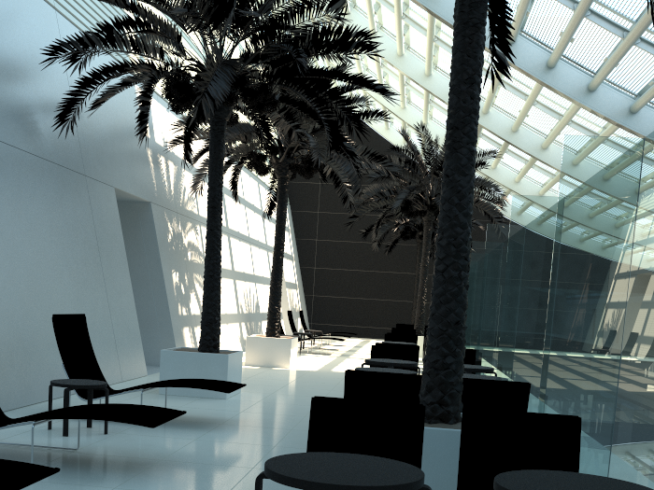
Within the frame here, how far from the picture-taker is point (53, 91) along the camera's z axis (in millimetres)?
12599

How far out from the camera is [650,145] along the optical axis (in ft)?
17.6

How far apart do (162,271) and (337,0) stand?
878 centimetres

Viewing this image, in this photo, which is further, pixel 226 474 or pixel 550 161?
pixel 550 161

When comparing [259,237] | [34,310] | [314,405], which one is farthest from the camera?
[259,237]

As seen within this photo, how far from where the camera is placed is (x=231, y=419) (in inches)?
376

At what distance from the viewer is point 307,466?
333 cm

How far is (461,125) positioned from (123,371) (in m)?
8.53

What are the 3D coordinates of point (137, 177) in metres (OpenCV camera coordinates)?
(-3.57, -1.23, 15.82)

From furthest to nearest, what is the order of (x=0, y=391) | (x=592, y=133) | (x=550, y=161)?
(x=550, y=161), (x=592, y=133), (x=0, y=391)

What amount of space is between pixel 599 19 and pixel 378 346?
6.99 meters

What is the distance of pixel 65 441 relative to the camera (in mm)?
7482

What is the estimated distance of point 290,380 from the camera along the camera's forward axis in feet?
48.8

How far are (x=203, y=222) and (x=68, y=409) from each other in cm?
1367

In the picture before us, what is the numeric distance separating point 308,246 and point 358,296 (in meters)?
3.12

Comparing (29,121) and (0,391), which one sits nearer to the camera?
(0,391)

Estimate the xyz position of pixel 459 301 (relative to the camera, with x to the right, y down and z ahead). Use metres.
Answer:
(0.97, 0.41, 6.05)

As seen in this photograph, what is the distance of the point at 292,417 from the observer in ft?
33.0

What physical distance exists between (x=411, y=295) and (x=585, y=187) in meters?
30.9

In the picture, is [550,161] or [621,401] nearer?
[621,401]

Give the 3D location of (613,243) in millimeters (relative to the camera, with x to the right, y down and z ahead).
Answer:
(1885, -3, 5498)

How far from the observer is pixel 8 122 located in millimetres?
10861

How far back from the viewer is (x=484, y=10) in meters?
6.28
